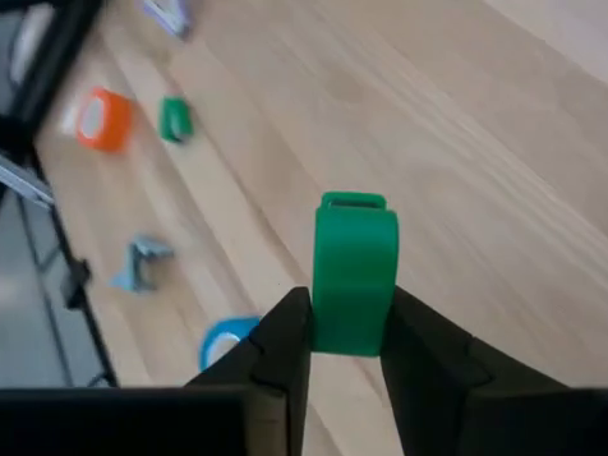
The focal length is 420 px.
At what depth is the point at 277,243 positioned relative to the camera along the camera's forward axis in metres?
0.295

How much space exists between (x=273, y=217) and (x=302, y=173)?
0.038 meters

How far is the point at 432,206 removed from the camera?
0.766 feet

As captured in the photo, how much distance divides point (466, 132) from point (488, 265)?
73mm

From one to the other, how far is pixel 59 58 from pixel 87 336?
0.332 meters

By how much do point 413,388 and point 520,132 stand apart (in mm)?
180

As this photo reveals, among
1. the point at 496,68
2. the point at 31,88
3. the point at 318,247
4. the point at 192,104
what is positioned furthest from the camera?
the point at 31,88

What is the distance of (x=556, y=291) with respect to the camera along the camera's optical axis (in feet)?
0.641

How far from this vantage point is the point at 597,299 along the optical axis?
0.611 ft

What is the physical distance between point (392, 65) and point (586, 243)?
0.147 m

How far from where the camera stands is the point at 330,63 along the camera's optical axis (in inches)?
11.16

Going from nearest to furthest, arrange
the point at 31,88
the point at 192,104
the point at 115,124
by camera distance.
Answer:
1. the point at 192,104
2. the point at 115,124
3. the point at 31,88

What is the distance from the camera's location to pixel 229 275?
319 mm

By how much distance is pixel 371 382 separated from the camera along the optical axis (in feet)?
0.803

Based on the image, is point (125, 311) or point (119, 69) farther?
point (119, 69)

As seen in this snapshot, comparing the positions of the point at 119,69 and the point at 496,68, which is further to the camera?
the point at 119,69

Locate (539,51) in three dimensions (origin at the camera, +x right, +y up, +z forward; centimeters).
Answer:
(11.9, 8.9, 20.9)

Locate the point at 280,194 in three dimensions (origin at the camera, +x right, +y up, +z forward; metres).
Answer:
(-0.017, 0.024, 0.298)

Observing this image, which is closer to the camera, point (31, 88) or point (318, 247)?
point (318, 247)

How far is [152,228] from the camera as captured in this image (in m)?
0.382

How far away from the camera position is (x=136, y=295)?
38.6 cm

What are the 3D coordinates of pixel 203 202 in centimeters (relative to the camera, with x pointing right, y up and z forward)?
(-8.4, 2.1, 34.4)
